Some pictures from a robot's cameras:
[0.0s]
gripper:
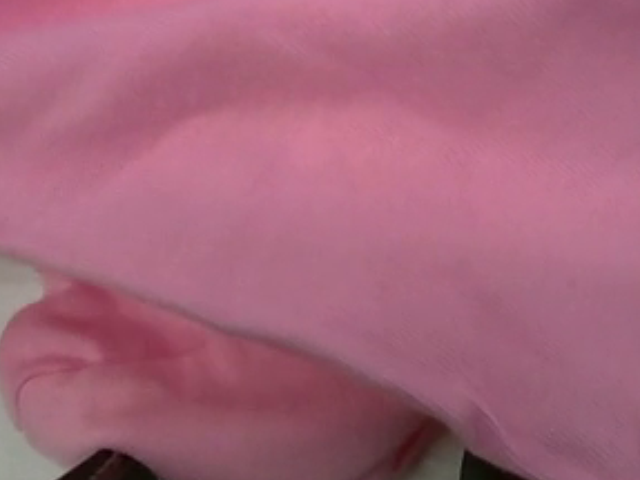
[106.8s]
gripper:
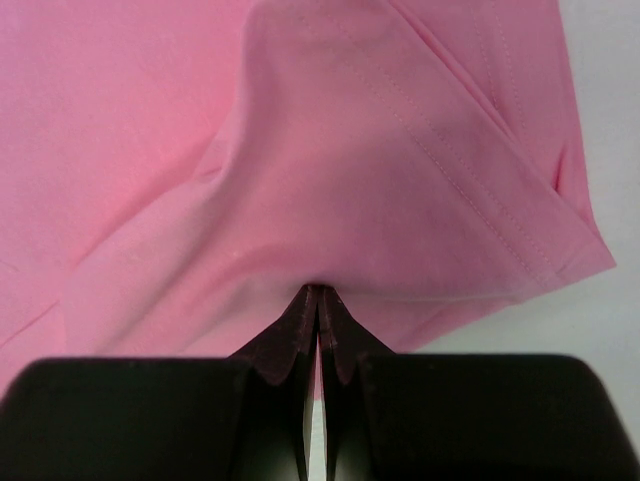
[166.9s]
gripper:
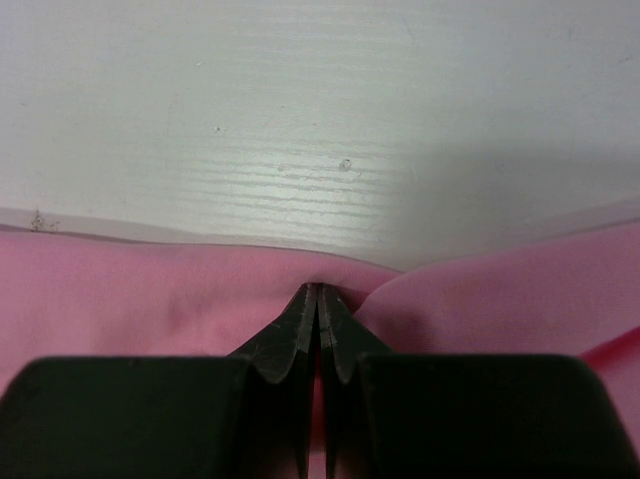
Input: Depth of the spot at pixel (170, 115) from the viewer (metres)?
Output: About 0.157 m
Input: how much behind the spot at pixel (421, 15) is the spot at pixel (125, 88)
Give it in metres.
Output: About 0.026 m
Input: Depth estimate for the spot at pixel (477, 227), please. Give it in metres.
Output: About 0.136 m
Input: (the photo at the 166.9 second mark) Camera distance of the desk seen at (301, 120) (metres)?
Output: About 0.146 m
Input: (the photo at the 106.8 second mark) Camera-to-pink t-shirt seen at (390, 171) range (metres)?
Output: About 0.142 m
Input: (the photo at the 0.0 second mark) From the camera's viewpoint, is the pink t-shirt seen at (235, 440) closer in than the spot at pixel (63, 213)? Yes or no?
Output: No
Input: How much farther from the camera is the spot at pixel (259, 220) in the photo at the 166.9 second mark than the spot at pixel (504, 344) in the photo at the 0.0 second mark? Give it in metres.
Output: 0.026 m
